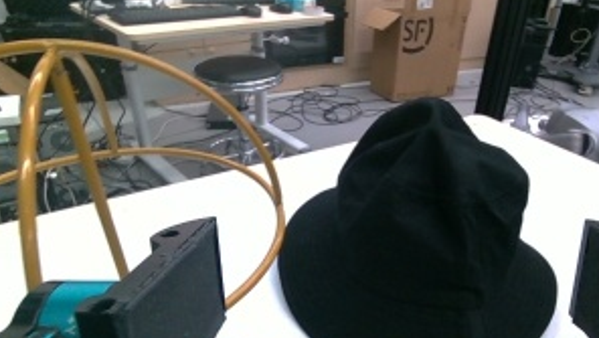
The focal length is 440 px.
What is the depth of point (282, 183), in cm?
60.4
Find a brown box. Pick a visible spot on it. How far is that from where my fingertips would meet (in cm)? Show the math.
Where the fingertips would meet: at (391, 249), depth ≈ 11.4 cm
Brown box: at (421, 39), depth ≈ 262.4 cm
Forward = object depth - fingertip depth = 262.4 - 11.4 = 251.0 cm
Right of the fingertips ≈ 39.4 cm
Down from the fingertips ≈ -109.4 cm
Distance = √(forward² + right² + down²) = √(251.0² + 39.4² + (-109.4)²) = 276.6 cm
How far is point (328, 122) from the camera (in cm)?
251.1
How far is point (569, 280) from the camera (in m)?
0.461
